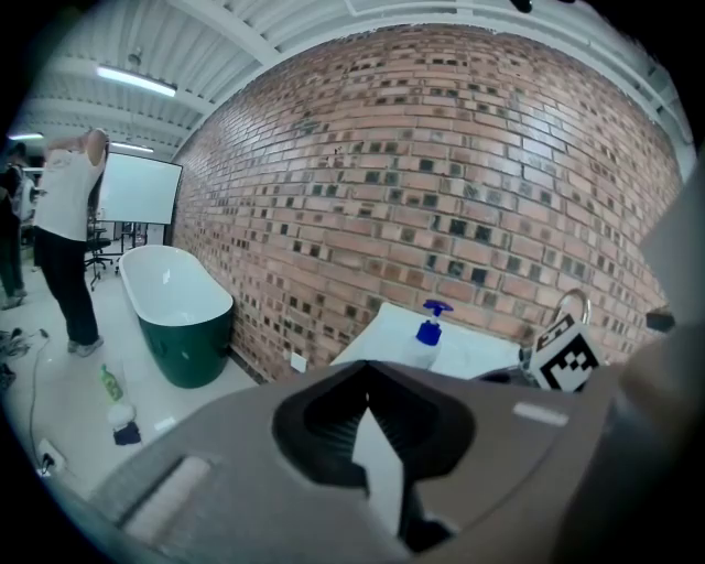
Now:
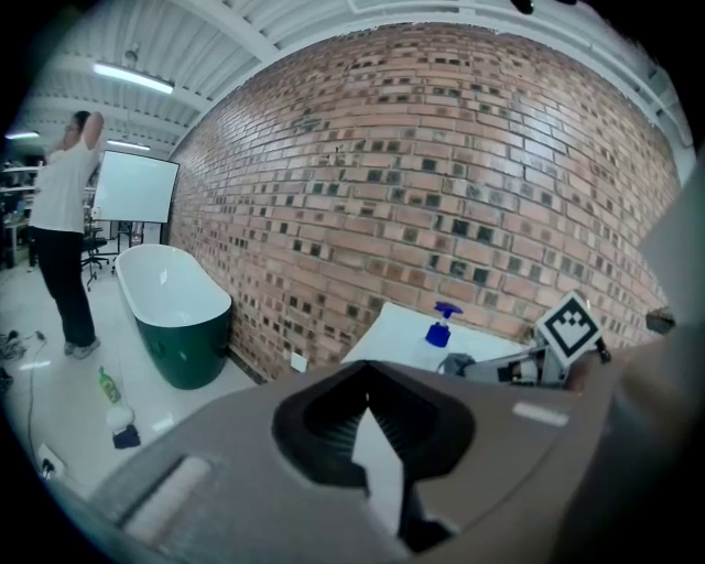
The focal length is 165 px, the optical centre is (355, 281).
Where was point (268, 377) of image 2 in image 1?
[268, 377]
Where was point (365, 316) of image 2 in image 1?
[363, 316]
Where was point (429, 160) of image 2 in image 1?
[426, 160]
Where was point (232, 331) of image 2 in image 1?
[234, 330]
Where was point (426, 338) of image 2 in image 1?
[417, 337]
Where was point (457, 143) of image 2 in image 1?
[454, 143]
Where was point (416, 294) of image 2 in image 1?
[414, 294]
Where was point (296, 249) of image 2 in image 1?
[296, 250]
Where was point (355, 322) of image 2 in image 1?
[353, 322]
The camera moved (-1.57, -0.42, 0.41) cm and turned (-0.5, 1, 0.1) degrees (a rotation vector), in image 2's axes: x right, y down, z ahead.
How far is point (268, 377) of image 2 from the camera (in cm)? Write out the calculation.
Same point in image 1: (268, 377)
Lens distortion: too large to triangulate
Depth ≈ 84.1 cm
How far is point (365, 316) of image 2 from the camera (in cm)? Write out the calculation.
Same point in image 1: (363, 316)
Lens distortion: small
Without the rotation = (363, 316) rotated by (0.5, -1, -0.1) degrees = (360, 314)
Shift in x = 360 − 365 = -5 px, too small to triangulate
Depth ≈ 57.0 cm
